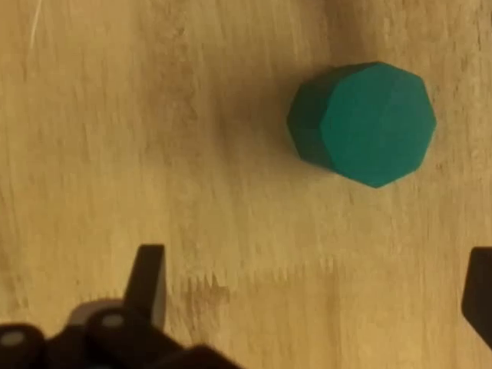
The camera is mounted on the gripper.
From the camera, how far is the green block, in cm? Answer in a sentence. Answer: Looking through the camera, the green block is about 17.6cm away.
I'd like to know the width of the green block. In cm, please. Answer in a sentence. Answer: Edge to edge, the green block spans 4.9cm.
